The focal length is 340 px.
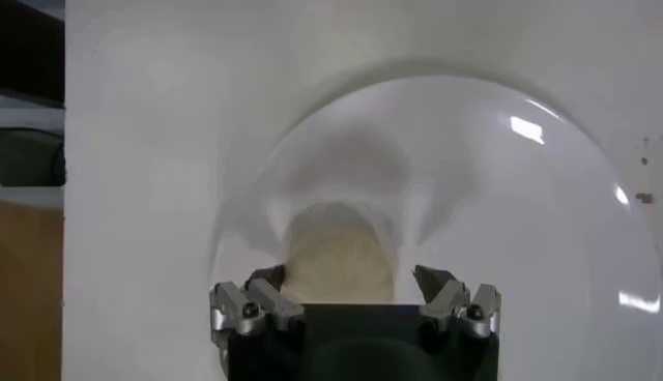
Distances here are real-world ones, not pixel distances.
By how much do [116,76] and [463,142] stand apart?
0.26 m

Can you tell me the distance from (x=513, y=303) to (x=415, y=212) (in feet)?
0.34

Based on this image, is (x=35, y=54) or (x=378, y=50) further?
(x=35, y=54)

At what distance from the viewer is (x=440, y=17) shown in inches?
10.23

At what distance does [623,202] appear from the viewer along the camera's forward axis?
23.4 centimetres

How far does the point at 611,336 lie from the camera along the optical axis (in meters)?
0.25

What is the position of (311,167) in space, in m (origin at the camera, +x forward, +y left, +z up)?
(0.233, 0.016, 0.017)

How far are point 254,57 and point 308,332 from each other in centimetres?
20.0

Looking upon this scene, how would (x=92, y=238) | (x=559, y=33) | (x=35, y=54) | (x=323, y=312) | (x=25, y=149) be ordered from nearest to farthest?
(x=323, y=312), (x=92, y=238), (x=559, y=33), (x=35, y=54), (x=25, y=149)

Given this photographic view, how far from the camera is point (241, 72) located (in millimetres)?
252

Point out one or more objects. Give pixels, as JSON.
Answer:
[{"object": "baozi", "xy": [337, 259]}]

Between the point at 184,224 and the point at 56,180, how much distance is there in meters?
0.71

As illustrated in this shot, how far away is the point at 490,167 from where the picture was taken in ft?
0.82

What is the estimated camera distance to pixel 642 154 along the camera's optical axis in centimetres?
26.8

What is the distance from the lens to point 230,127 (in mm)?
250

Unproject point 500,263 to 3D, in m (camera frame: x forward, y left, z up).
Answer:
(0.255, -0.125, -0.054)

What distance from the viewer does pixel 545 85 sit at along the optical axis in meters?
0.26
